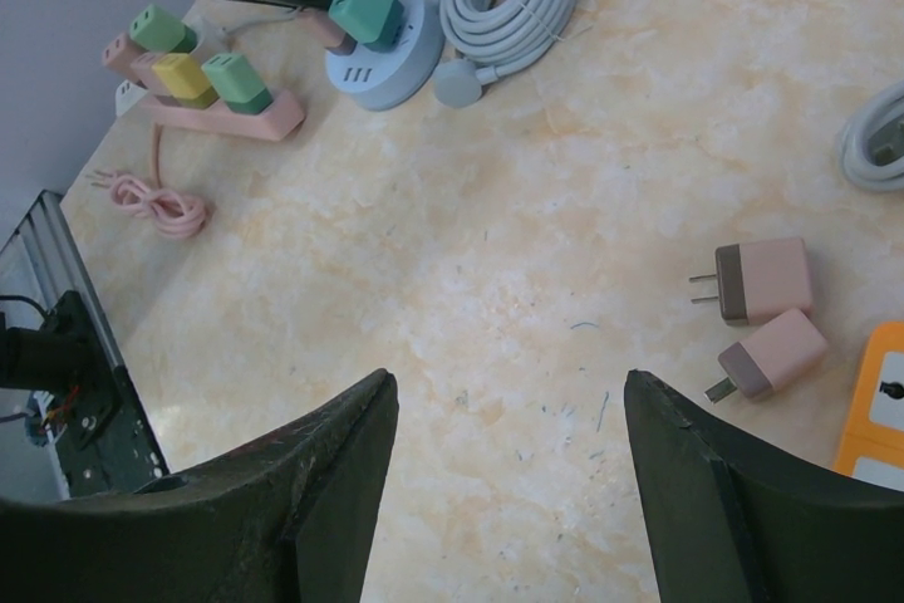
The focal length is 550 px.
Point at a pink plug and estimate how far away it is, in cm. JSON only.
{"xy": [766, 361], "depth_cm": 25.8}
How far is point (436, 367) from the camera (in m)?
0.391
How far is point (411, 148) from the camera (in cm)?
45.0
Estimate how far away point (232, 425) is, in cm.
47.3
